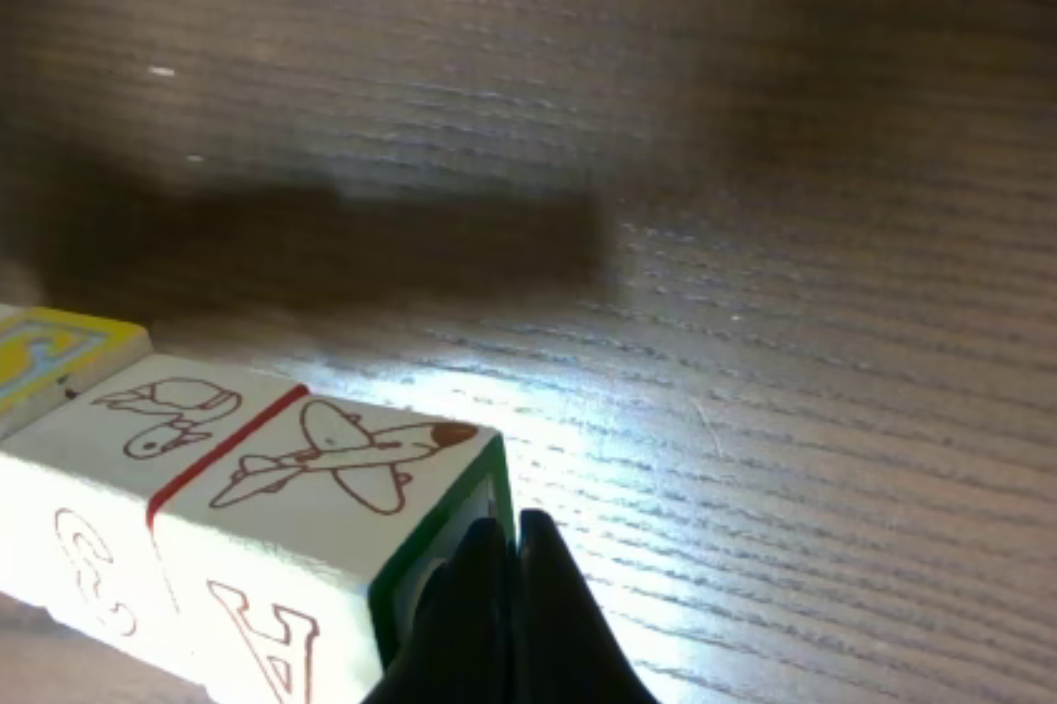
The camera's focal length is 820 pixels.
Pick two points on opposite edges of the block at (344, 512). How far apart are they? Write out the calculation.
Physical span ≈ 4.2 cm
Edges: (199, 670), (431, 418)
Span in pixels = √((431 − 199)² + (670 − 418)²) = 343 px
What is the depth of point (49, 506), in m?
0.105
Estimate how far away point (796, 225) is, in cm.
13.6
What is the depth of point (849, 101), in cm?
13.1
